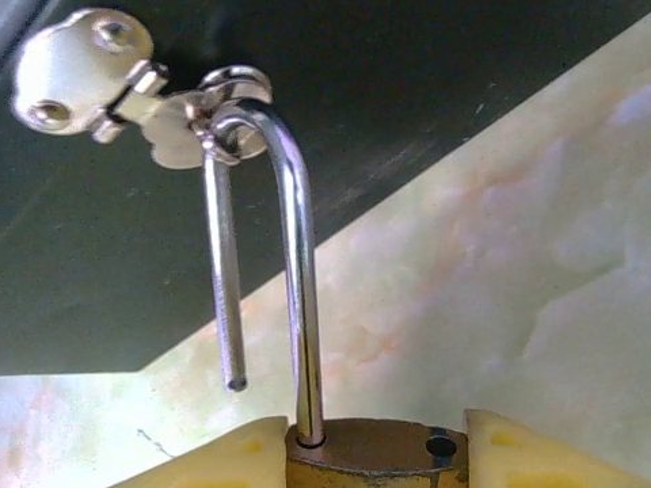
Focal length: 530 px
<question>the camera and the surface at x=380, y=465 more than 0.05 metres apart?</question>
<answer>yes</answer>
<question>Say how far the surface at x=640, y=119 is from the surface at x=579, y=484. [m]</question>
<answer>roughly 0.069 metres</answer>
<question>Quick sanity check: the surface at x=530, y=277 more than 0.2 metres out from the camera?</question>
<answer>no</answer>
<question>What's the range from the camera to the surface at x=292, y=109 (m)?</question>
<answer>roughly 0.093 metres</answer>
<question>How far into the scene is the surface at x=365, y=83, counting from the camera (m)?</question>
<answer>roughly 0.094 metres</answer>
